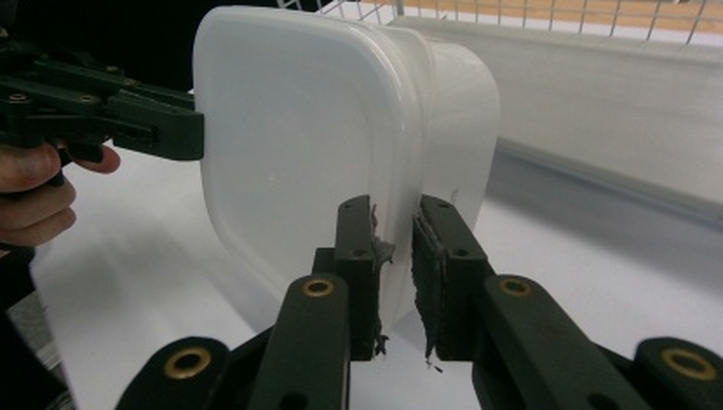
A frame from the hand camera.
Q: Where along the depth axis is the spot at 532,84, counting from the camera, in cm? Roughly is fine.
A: approx. 29 centimetres
